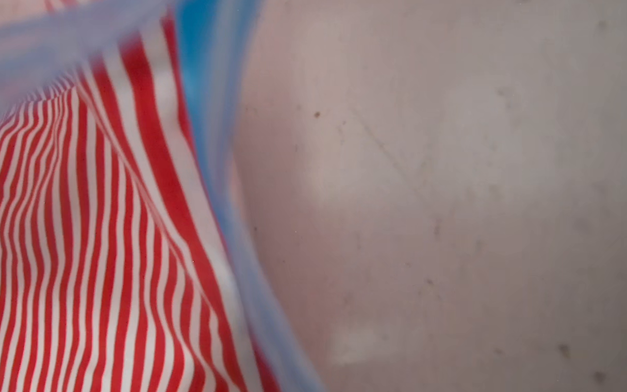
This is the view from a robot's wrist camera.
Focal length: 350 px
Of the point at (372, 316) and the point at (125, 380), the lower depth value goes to the point at (372, 316).
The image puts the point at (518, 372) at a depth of 3.4 inches.
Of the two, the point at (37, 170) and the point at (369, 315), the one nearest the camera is the point at (369, 315).
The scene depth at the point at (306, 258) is 4.2 inches.
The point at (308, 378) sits 3.9 inches from the camera.
